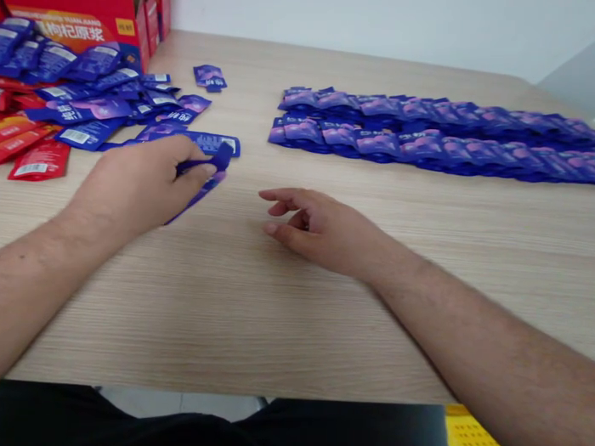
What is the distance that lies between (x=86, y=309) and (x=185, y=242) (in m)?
0.124

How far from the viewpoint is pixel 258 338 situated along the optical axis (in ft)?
0.824

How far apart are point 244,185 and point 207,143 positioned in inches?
4.24

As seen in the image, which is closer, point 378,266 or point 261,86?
point 378,266

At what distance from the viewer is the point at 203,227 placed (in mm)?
297

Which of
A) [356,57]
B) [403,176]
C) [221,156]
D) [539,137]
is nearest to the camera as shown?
[221,156]

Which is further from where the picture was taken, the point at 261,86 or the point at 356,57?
the point at 356,57

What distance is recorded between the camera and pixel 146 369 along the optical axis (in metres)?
0.200

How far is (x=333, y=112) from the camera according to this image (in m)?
0.530

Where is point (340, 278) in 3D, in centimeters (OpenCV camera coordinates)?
(4.1, 7.8, 32.0)

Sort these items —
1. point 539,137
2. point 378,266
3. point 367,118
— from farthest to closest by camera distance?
point 539,137 > point 367,118 > point 378,266

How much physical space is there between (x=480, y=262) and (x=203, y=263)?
33.0 cm

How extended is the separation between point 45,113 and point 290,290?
44.3cm

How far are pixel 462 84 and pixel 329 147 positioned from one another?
0.701 meters

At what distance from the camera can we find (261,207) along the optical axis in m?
0.340

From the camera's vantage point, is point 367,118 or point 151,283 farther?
point 367,118

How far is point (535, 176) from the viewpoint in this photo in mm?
562

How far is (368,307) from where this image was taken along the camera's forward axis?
311mm

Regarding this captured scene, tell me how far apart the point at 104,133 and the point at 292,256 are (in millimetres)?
348

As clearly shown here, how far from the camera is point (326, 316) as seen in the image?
0.949 feet

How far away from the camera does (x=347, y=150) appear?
46.4 centimetres

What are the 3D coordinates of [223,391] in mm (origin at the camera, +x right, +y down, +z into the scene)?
(-59, 175, 215)

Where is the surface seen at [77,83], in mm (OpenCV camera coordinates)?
(-344, -299, 320)
